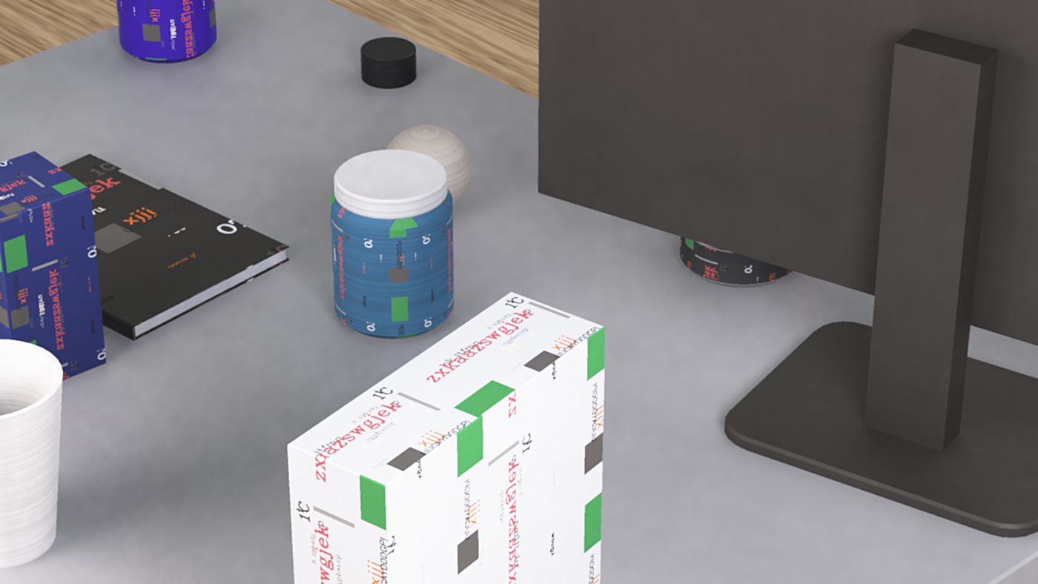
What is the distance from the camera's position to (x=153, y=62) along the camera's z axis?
2.193 meters

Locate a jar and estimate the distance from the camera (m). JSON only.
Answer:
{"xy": [392, 244], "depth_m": 1.773}

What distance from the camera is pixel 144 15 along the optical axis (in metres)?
2.166

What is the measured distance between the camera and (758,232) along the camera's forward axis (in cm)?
172.1

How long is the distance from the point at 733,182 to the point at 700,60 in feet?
0.277

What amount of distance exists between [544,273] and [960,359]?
353mm

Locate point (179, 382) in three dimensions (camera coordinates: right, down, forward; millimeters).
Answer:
(-225, 60, 1769)

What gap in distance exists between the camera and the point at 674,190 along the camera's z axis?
5.722 ft

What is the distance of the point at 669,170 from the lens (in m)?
1.739

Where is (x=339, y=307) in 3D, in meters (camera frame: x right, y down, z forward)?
(-0.123, 0.011, 1.824)

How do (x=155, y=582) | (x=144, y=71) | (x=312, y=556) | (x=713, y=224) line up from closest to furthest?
(x=312, y=556) → (x=155, y=582) → (x=713, y=224) → (x=144, y=71)

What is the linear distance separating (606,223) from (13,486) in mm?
564

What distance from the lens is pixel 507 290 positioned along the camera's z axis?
73.78 inches

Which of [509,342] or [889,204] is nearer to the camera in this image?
[509,342]

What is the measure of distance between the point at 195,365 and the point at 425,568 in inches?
20.12

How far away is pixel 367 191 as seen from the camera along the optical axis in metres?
1.772

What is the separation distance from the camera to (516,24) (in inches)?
169.36

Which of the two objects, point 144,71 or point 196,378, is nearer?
point 196,378
